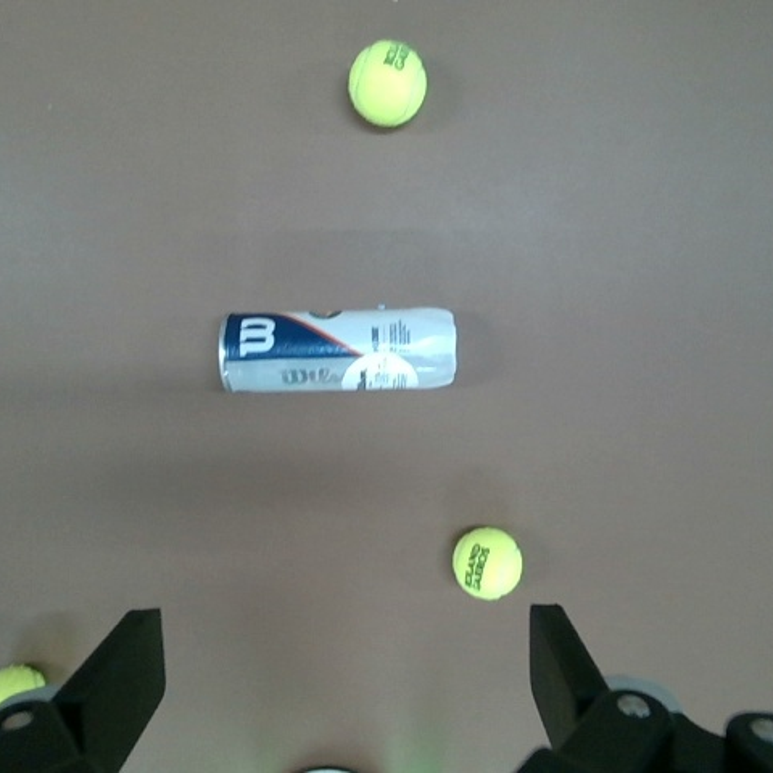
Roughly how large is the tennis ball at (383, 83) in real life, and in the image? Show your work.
True size ~ 6.7 cm
Opposite edges: (348, 83), (425, 83)
Apparent size = 425 - 348 = 77 px
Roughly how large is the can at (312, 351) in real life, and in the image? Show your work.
True size ~ 20.7 cm
Opposite edges: (219, 354), (454, 347)
Apparent size = sqrt((454 - 219)**2 + (354 - 347)**2) = 235 px
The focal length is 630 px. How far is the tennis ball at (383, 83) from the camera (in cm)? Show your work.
Depth = focal length * true size / apparent size = 630 * 6.7 / 77 = 54.8 cm
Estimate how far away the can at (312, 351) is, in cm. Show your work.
Depth = focal length * true size / apparent size = 630 * 20.7 / 235 = 55.5 cm
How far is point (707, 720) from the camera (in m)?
0.688
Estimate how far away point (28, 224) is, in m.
0.603
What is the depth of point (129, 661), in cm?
13.2
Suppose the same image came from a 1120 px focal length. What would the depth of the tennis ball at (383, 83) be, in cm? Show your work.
Depth = focal length * true size / apparent size = 1120 * 6.7 / 77 = 97.5 cm
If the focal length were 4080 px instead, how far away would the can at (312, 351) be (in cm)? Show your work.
Depth = focal length * true size / apparent size = 4080 * 20.7 / 235 = 359.4 cm
